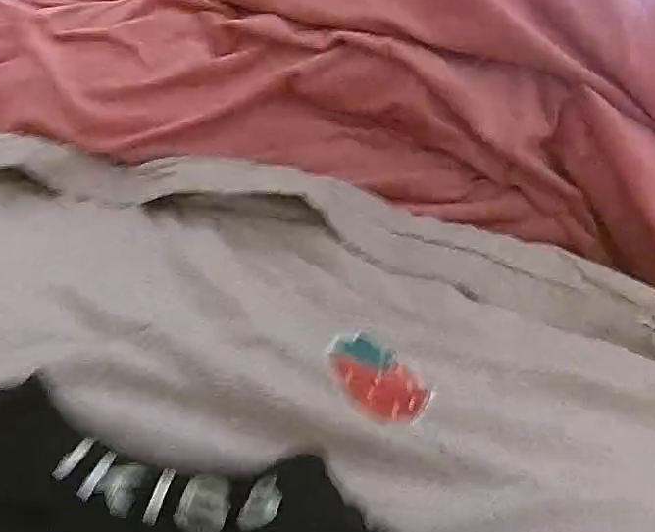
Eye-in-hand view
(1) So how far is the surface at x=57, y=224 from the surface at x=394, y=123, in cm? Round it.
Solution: 27 cm
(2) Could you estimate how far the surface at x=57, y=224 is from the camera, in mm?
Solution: 403 mm
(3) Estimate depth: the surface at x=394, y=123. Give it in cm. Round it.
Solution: 49 cm
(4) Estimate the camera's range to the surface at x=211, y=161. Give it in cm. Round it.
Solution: 44 cm
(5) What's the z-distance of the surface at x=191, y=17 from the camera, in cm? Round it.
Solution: 49 cm
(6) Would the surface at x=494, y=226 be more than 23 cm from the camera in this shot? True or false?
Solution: true
